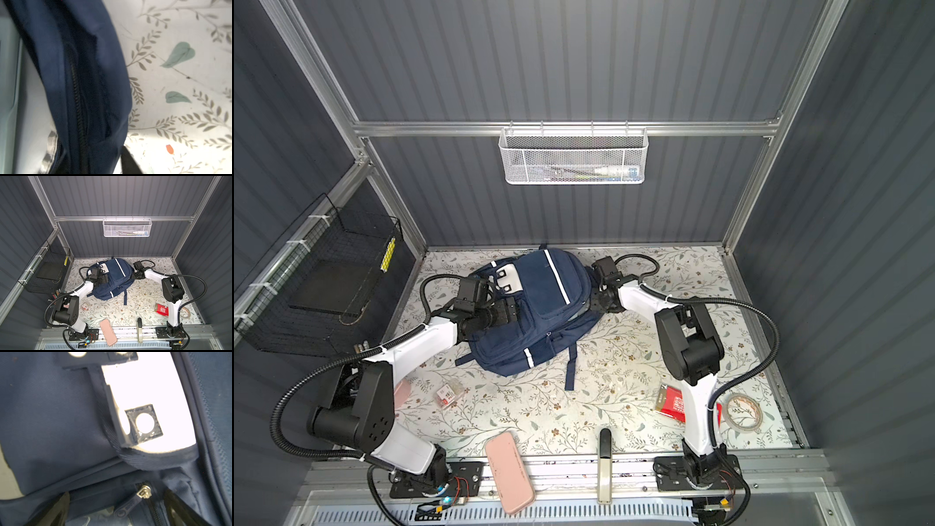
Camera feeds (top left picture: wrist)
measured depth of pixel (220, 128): 12.3 centimetres
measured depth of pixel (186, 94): 12.4 centimetres
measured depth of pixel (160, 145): 12.6 centimetres
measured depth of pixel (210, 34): 12.3 centimetres
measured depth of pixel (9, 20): 8.0 centimetres
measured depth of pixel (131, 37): 12.5 centimetres
